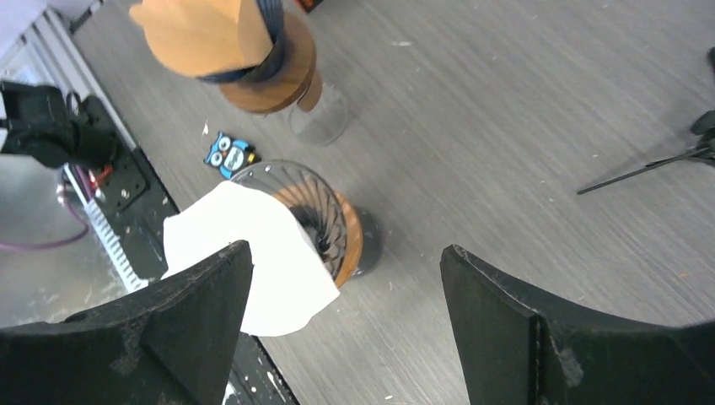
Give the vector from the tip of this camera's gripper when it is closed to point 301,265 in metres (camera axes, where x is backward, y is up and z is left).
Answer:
(-0.061, -0.016, 0.027)

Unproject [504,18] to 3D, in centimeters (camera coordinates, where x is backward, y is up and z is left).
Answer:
(-42.4, 22.2, -17.8)

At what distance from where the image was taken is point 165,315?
0.081 meters

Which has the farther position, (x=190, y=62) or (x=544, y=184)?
(x=544, y=184)

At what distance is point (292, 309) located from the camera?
0.212 meters

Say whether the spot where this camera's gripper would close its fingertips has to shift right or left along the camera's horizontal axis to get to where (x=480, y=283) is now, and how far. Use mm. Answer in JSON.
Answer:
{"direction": "right", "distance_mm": 40}

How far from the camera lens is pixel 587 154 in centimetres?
38.5

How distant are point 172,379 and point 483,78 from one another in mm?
435

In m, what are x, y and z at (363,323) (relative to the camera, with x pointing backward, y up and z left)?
(-0.428, -0.137, -0.013)

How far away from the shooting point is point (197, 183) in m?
0.513

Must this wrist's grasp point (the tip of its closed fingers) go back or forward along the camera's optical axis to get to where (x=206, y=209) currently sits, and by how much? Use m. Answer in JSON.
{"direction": "forward", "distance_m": 0.085}

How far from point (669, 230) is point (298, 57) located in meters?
0.396

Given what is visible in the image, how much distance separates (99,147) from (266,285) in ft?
1.476

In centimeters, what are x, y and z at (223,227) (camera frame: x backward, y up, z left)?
(-22.8, -1.3, 8.1)

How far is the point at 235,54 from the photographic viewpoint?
24.2 centimetres

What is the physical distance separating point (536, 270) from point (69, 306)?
2.122ft

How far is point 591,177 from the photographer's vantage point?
38.2cm

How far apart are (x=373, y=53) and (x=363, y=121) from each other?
0.090 metres

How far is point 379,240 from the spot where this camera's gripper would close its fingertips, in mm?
288

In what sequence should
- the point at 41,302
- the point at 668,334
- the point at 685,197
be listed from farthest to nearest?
the point at 41,302
the point at 685,197
the point at 668,334

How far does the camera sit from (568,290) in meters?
0.376

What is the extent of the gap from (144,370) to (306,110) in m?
0.343

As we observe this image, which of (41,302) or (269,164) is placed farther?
(41,302)

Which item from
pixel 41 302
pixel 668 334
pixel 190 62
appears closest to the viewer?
pixel 668 334

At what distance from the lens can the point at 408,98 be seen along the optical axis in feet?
1.460

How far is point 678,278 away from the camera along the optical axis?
0.351 meters

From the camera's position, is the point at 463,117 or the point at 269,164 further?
the point at 463,117
